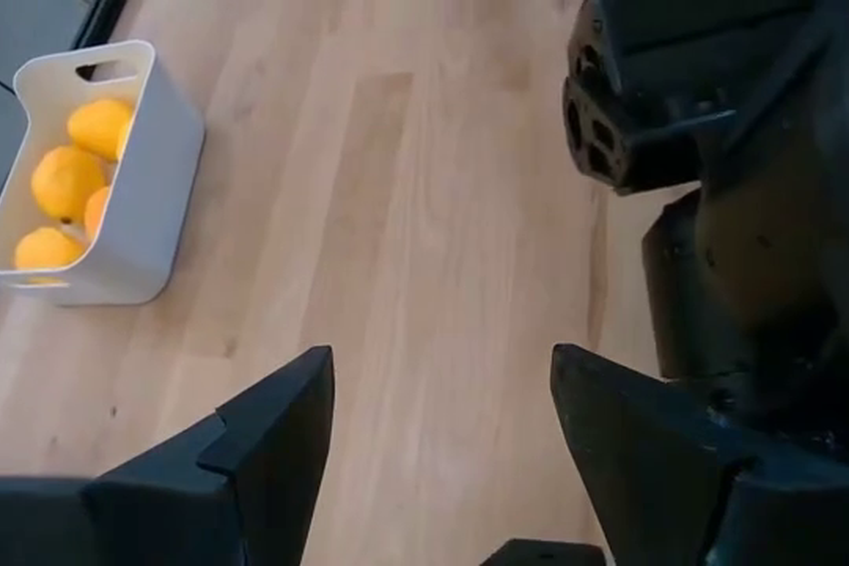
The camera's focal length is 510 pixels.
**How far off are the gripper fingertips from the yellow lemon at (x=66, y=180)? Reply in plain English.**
421 millimeters.

